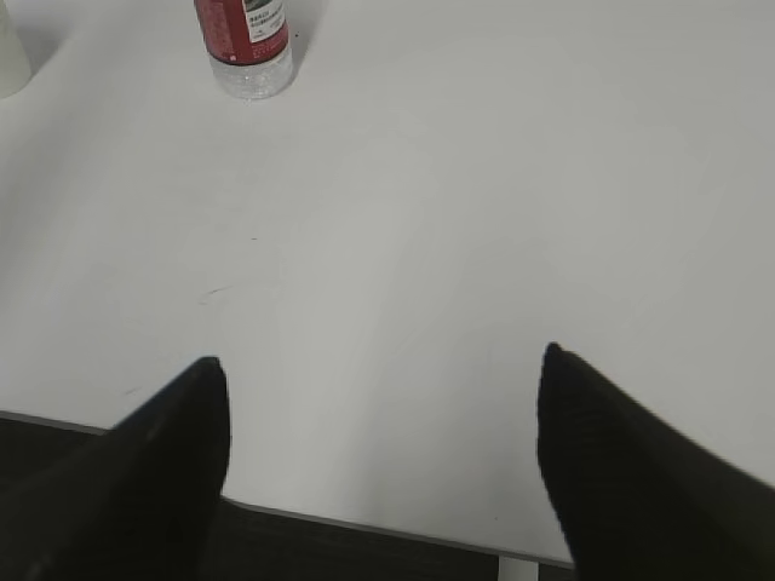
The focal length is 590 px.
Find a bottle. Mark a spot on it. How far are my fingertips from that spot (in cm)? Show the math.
Where the fingertips would meet: at (384, 392), depth ≈ 12.1 cm
Bottle: at (248, 42), depth ≈ 43.4 cm
Forward = object depth − fingertip depth = 43.4 − 12.1 = 31.3 cm
Right of the fingertips ≈ -10.2 cm
Down from the fingertips ≈ -18.9 cm
Straight-line distance = √(forward² + right² + down²) = √(31.3² + (-10.2)² + (-18.9)²) = 38.0 cm
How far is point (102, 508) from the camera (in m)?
0.071
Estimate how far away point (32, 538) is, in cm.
6.4
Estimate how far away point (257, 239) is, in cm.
40.3
